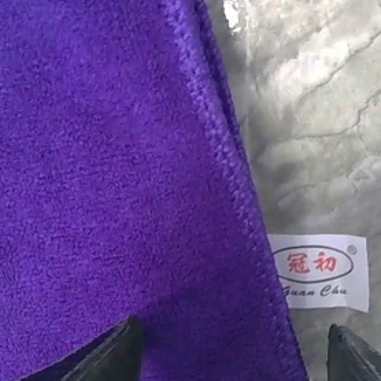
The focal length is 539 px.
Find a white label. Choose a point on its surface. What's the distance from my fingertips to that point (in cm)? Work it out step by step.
Where the fingertips would meet: pixel (233, 334), depth: about 14.9 cm
White label: pixel (317, 270), depth: about 15.4 cm
Forward = object depth - fingertip depth = 15.4 - 14.9 = 0.5 cm
Right of the fingertips: about 2.4 cm
Down from the fingertips: about -1.8 cm
Distance = sqrt(forward^2 + right^2 + down^2) = sqrt(0.5^2 + 2.4^2 + (-1.8)^2) = 3.0 cm
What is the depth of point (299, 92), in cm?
13.6
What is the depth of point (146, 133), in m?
0.131
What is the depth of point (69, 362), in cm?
11.0
